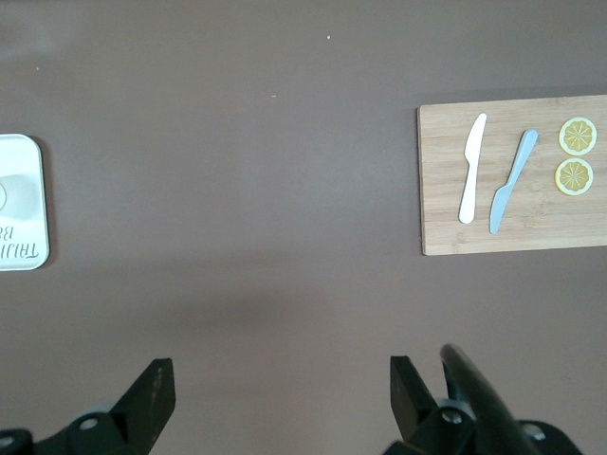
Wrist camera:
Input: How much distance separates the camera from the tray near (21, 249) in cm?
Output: 60.5
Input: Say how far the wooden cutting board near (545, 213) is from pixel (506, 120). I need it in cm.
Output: 16.1
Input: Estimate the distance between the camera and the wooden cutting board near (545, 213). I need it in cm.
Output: 58.1
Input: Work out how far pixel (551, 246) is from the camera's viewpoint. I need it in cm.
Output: 58.5
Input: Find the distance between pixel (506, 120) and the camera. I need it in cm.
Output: 57.4
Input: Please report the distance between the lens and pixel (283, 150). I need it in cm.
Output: 59.1
